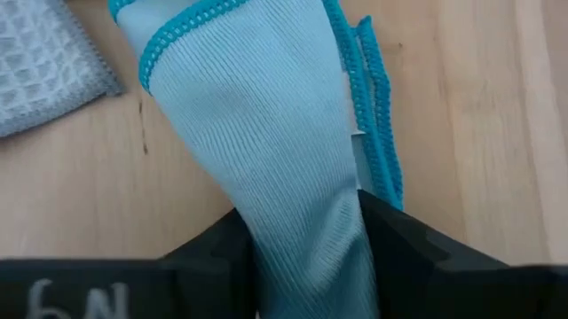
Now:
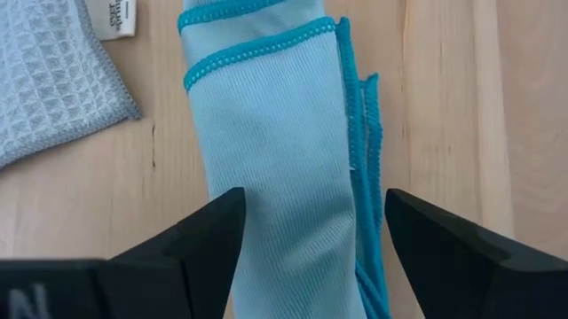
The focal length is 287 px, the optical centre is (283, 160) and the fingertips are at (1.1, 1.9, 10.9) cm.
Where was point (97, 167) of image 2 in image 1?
[71, 158]
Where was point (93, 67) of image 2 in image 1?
[54, 30]
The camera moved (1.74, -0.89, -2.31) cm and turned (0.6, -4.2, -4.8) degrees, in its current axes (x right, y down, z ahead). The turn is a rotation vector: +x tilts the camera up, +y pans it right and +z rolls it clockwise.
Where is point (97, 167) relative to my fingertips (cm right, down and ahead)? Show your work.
Match in image 1: (71, 158)
Lens distortion: small
Corrected for the turn = (71, 158) rotated by (-0.6, 4.2, 4.8) degrees = (103, 145)
Shift in y = 145 - 167 = -22 px
Pixels from centre = 145 - 160 = -15 px
Depth = (focal length * move down - pixels from centre * move ahead) / shift = (287 * (-0.89) - (-15) * (-2.31)) / (-22) = (-255.43 - 34.65) / (-22) = -290.08 / (-22) = 13.2 cm
Right of the camera = (x - centre x) * depth / focal length = (97 - 283) * 13.2 / 287 = -8.6 cm
Down from the camera = (y - centre y) * depth / focal length = (167 - 160) * 13.2 / 287 = 0.3 cm
Offset = (right, down, depth) - fingertips = (-8.6, 0.3, 13.2) - (1.1, 1.9, 10.9) = (-9.7, -1.6, 2.3) cm
Between the fingers? no
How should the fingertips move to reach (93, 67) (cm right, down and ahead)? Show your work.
Match in image 1: (54, 30)
Lens distortion: small
Corrected for the turn = (54, 30) rotated by (-0.6, 4.2, 4.8) degrees = (98, 23)
Shift in y = 23 - 67 = -44 px
Pixels from centre = 23 - 160 = -137 px
Depth = (focal length * move down - pixels from centre * move ahead) / shift = (287 * (-0.89) - (-137) * (-2.31)) / (-44) = (-255.43 - 316.47) / (-44) = -571.9 / (-44) = 13.0 cm
Right of the camera = (x - centre x) * depth / focal length = (93 - 283) * 13.0 / 287 = -8.6 cm
Down from the camera = (y - centre y) * depth / focal length = (67 - 160) * 13.0 / 287 = -4.2 cm
Offset = (right, down, depth) - fingertips = (-8.6, -4.2, 13.0) - (1.1, 1.9, 10.9) = (-9.7, -6.1, 2.1) cm
Between the fingers? no
